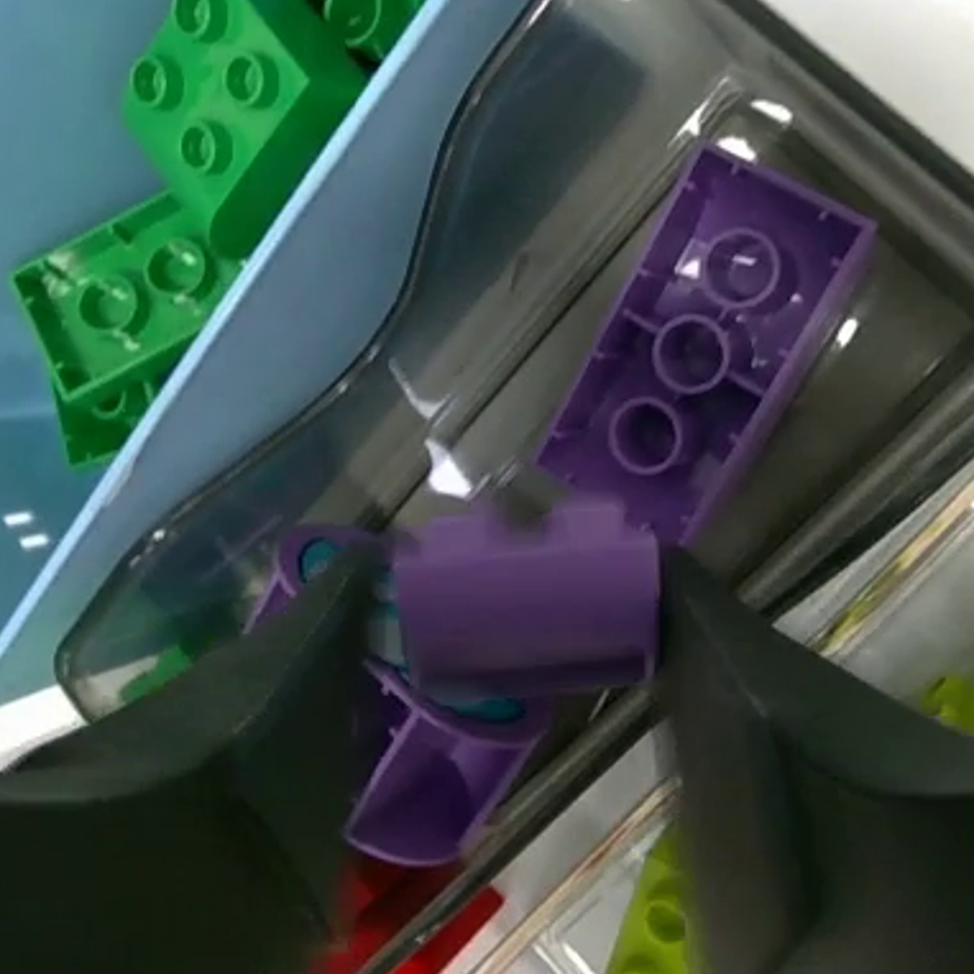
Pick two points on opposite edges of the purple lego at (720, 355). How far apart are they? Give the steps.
True span ≈ 3.2 cm
Edge pixels: (619, 302), (793, 393)
Apparent span = √((793 - 619)² + (393 - 302)²) = 196 px
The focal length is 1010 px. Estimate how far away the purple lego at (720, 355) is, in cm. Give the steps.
Depth = focal length × true span / apparent span = 1010 × 3.2 / 196 = 16.5 cm
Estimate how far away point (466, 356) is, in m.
0.209
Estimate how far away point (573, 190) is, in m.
0.188
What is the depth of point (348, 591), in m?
0.124
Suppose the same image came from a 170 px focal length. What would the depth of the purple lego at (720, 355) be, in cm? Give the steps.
Depth = focal length × true span / apparent span = 170 × 3.2 / 196 = 2.8 cm
